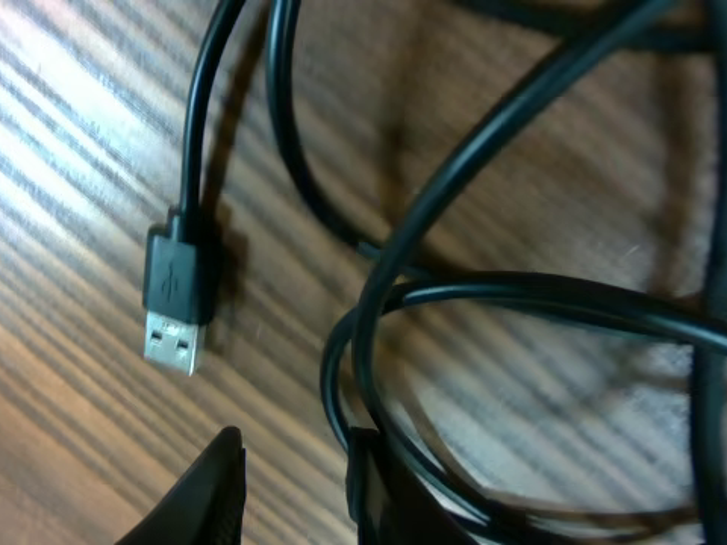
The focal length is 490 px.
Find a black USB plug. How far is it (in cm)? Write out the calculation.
Location: (184, 250)
Edge pixels: (143, 290), (215, 296)
Size in the image = √((215 − 143)² + (296 − 290)²) = 72 px
Real size ≈ 1.5 cm
Distance from the camera = focal length × real size ÷ size in the image = 490 × 1.5 ÷ 72 = 10.2 cm
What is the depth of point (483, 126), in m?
0.074
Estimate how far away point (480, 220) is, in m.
0.081
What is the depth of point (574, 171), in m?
0.075
